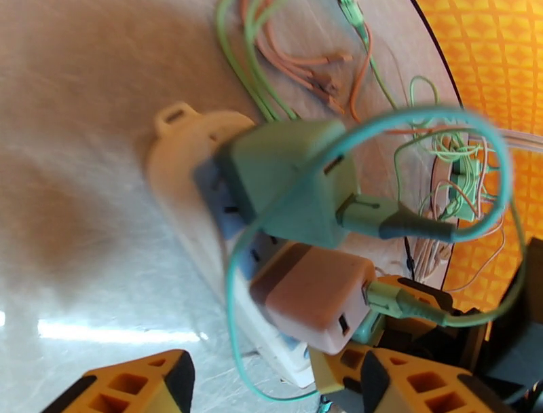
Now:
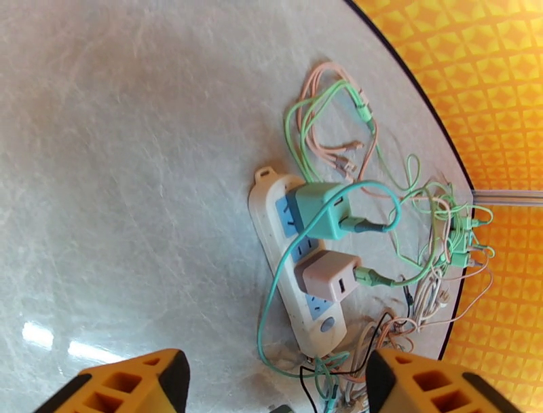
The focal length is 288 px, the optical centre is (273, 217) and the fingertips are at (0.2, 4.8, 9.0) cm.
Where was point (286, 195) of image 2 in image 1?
[214, 154]
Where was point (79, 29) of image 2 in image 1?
out of view
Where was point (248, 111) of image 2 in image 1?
[145, 5]
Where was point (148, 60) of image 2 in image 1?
out of view
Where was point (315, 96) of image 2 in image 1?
out of view
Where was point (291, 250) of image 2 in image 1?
[238, 260]
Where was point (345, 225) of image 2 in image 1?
[353, 219]
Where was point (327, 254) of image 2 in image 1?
[307, 256]
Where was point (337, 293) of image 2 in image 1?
[336, 339]
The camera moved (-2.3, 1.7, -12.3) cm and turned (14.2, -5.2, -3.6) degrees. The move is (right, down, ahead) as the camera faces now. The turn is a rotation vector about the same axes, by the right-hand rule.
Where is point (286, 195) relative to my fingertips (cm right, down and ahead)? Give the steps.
Same point in image 1: (214, 154)
Lens distortion: small
Without the rotation = (214, 154) rotated by (-14.2, 5.2, 3.6) degrees = (244, 224)
Parallax in x = 244 - 286 = -42 px
Pixels from centre = 244 - 273 = -29 px
Depth = (focal length * move right - pixels from centre * move ahead) / parallax = (288 * (-2.3) - (-29) * (-12.3)) / (-42) = (-662.4 - 356.7) / (-42) = -1019.1 / (-42) = 24.3 cm
Right of the camera = (x - centre x) * depth / focal length = (286 - 273) * 24.3 / 288 = 1.1 cm
Down from the camera = (y - centre y) * depth / focal length = (195 - 217) * 24.3 / 288 = -1.9 cm
Offset = (right, down, depth) - fingertips = (1.1, -1.9, 24.3) - (0.2, 4.8, 9.0) = (0.9, -6.7, 15.3) cm
Between the fingers? no
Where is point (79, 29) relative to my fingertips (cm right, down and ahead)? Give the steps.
Same point in image 1: out of view, so can't triangulate
Depth by eye ~ 14.5 cm
Right of the camera ~ -15.8 cm
Down from the camera ~ -15.3 cm
Offset = (right, down, depth) - fingertips = (-15.8, -15.3, 14.5) - (0.2, 4.8, 9.0) = (-16.0, -20.1, 5.5) cm
Between the fingers? no
